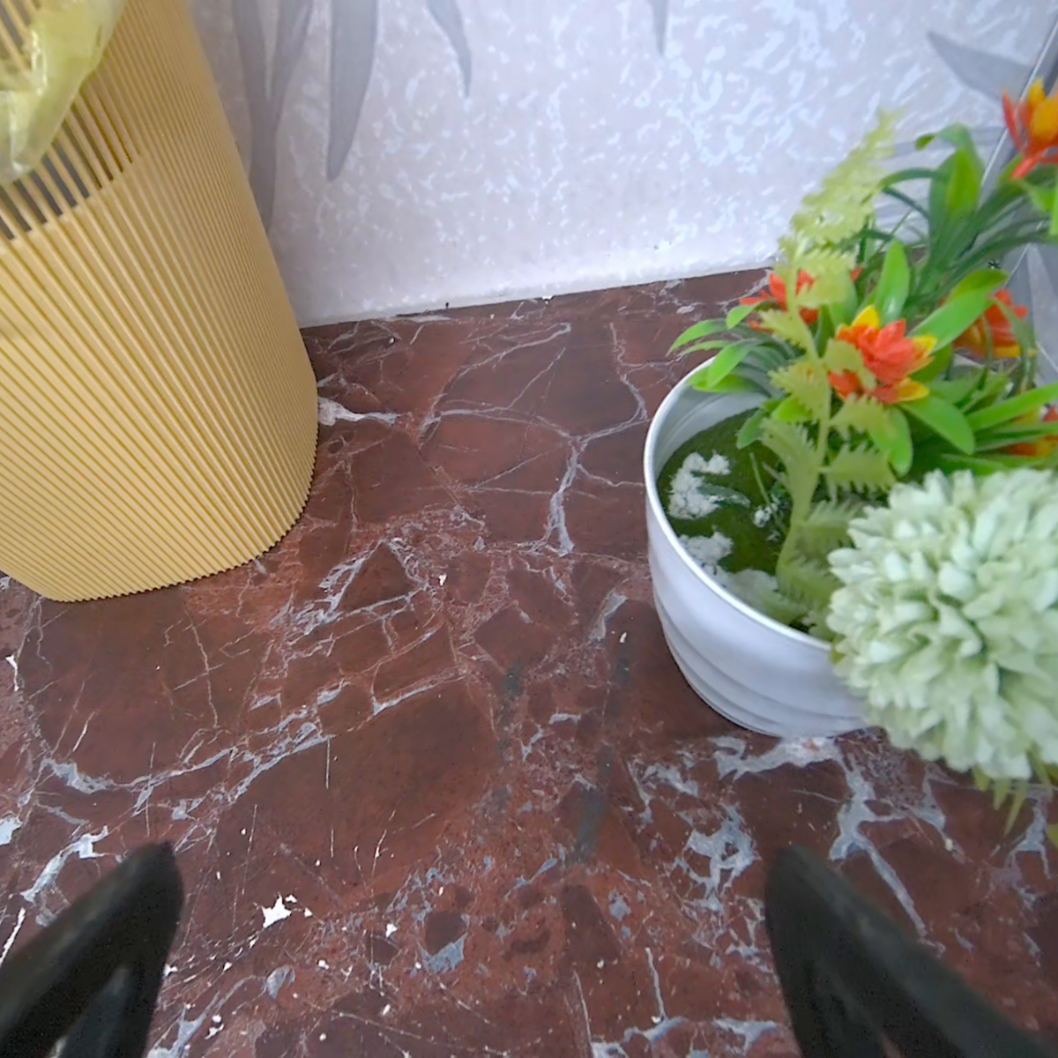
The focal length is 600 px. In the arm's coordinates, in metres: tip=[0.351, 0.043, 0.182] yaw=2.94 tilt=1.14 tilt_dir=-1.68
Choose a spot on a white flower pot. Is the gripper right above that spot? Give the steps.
White flower pot: pixel (738, 642)
Going straight down, the gripper lands at: (544, 969)
Error right in the picture ≈ 0.074 m
Error up in the picture ≈ 0.071 m
Picture right, in the arm's axes = (cos(yaw), sin(yaw)) = (cos(2.94), sin(2.94)) = (-0.980, 0.200)
Picture up, in the arm's axes = (-sin(yaw), cos(yaw)) = (-0.200, -0.980)
Move = error right × picture right + error up × picture up = 0.074 × (-0.980, 0.200) + 0.071 × (-0.200, -0.980) = (-0.087, -0.055) m
Goal = tip + move = (0.351, 0.043) + (-0.087, -0.055) = (0.264, -0.012) m
Distance to move = √((-0.087)² + (-0.055)²) = 0.103 m
Lined up (within 0.02 m)? 0.103 ≥ 0.02, so no
